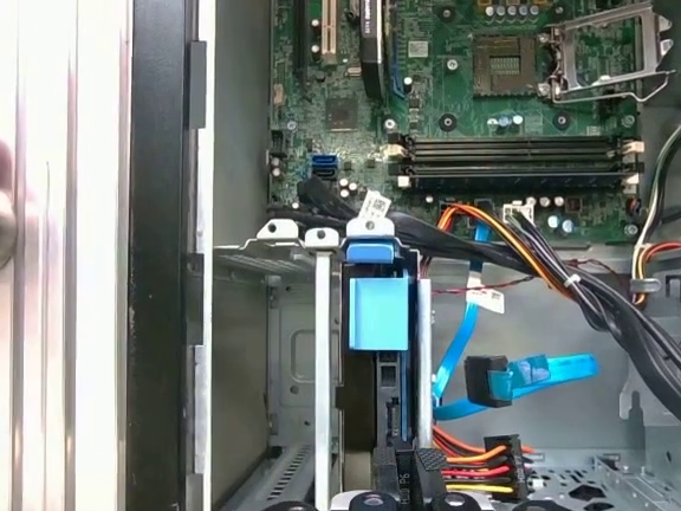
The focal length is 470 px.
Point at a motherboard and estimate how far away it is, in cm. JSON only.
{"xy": [416, 101], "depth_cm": 31.2}
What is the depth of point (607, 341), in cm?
32.0
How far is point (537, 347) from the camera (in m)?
0.322
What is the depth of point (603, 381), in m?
0.319
